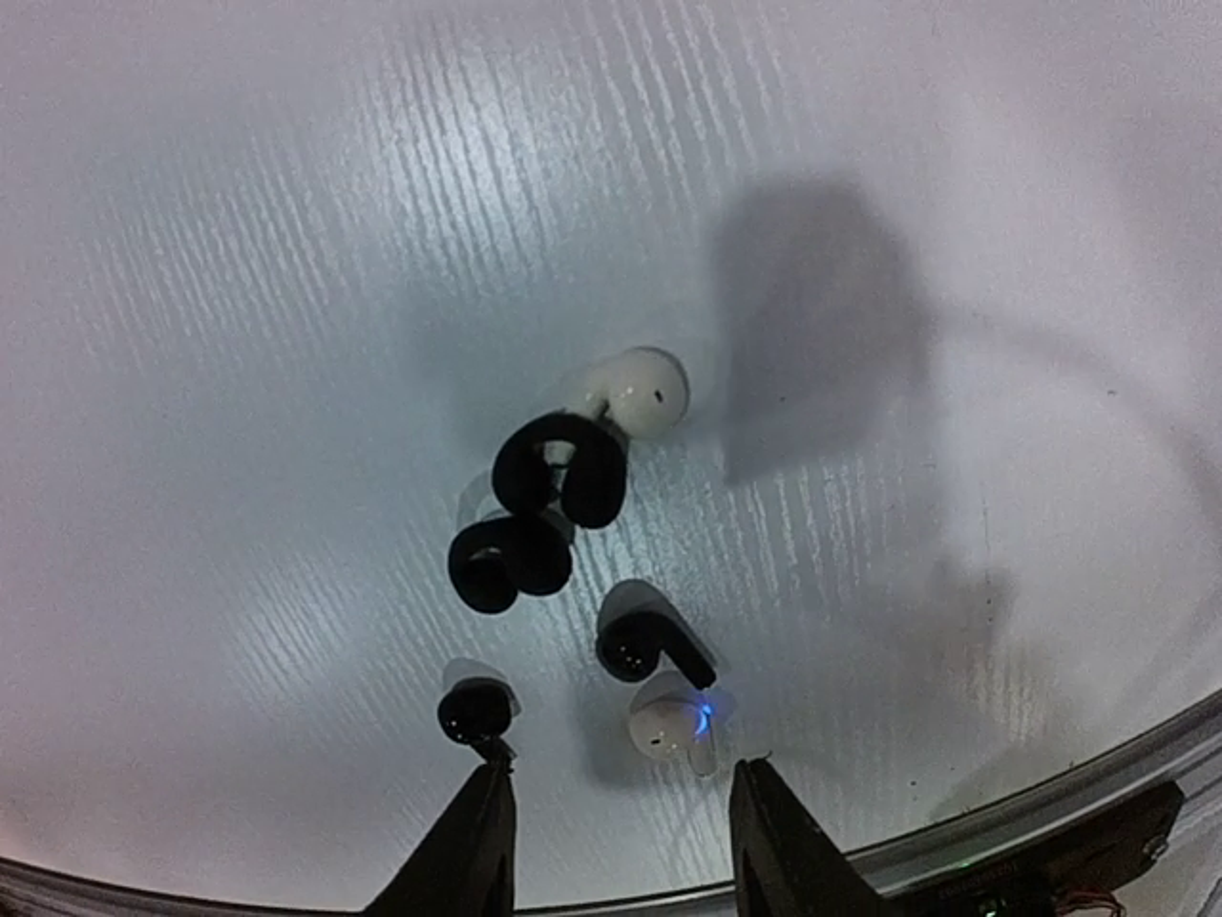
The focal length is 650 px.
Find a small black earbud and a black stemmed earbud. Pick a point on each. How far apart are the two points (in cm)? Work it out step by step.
Small black earbud: at (506, 554), depth ≈ 13.3 cm
Black stemmed earbud: at (596, 472), depth ≈ 12.8 cm
Difference in the image plane ≈ 2.5 cm
Depth difference = 13.3 - 12.8 = 0.5 cm
Distance = √(difference in the image plane² + depth difference²) = √(2.5² + 0.5²) = 2.5 cm
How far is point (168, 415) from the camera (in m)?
0.13
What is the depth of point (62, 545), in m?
0.15
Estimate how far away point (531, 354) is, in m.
0.13
